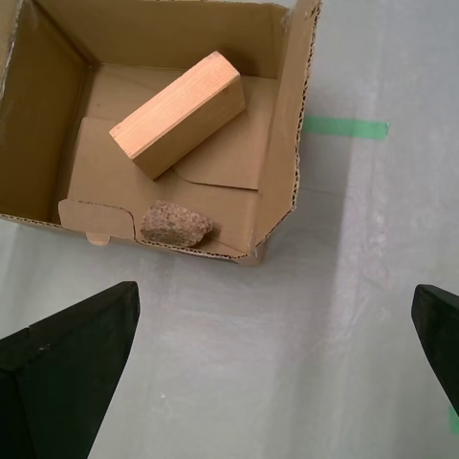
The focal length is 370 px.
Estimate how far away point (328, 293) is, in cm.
35.4
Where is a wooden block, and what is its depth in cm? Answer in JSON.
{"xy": [201, 100], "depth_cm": 33.2}
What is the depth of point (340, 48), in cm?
39.8
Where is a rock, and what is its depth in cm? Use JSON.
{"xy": [168, 224], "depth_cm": 35.4}
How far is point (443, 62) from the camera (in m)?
0.385
